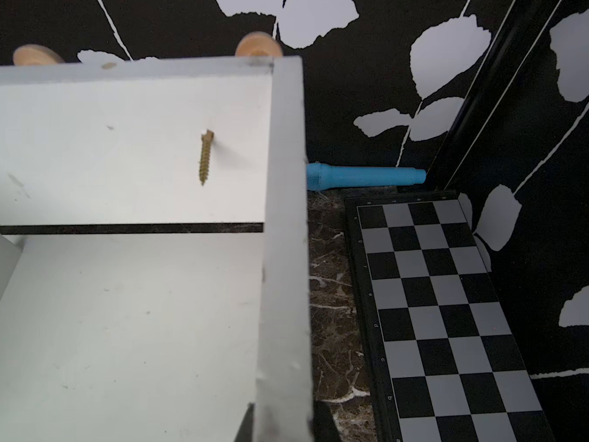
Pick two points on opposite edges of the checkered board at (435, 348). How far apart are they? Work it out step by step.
Physical size ≈ 18.4 cm
Opposite edges: (371, 374), (506, 320)
Size in pixels = sqrt((506 - 371)^2 + (374 - 320)^2) = 145 px
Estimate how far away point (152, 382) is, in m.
0.168
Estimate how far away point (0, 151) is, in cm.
13.9
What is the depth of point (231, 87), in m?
0.116
